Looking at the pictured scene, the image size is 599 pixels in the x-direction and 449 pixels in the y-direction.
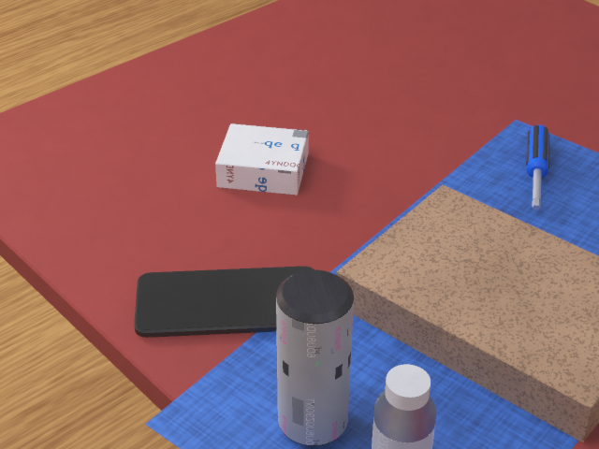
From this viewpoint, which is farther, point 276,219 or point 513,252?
point 276,219

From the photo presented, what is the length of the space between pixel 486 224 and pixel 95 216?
1.189ft

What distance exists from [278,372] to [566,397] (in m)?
0.212

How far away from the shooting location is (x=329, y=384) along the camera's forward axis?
75.4 cm

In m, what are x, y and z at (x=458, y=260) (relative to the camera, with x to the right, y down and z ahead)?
(0.133, 0.030, 0.903)

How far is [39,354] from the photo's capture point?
6.726 ft

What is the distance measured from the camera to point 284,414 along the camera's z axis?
0.786 metres

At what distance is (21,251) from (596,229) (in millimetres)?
529

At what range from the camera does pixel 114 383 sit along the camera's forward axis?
199.4 cm

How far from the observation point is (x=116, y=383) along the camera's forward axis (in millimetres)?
1994

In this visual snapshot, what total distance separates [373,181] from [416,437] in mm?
378

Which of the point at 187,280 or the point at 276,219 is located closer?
the point at 187,280

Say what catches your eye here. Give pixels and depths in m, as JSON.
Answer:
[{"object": "screwdriver", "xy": [537, 159], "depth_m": 1.049}, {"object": "phone", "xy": [209, 301], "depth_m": 0.907}]

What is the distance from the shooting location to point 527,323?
0.844 m

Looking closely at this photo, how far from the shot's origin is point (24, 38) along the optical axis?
9.864ft

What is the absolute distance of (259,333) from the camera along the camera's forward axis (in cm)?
89.0

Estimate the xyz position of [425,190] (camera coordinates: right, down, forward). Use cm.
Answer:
(12.2, -3.3, 104.5)
